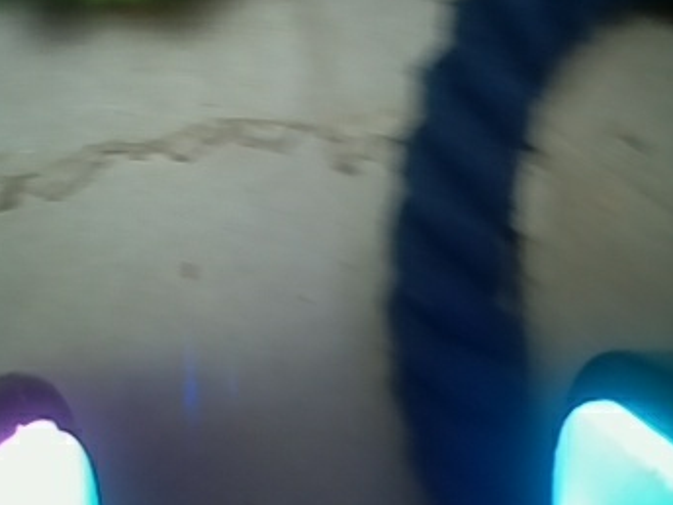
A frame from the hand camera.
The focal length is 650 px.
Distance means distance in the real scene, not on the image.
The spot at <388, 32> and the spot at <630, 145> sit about 4.3 cm from each other.
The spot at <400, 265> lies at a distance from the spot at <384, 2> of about 4.3 cm.
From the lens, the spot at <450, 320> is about 10.0 cm away.
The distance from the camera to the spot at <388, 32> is 10.4 cm.
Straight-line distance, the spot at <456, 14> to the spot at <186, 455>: 8.1 cm.
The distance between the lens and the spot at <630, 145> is 10.4 cm.
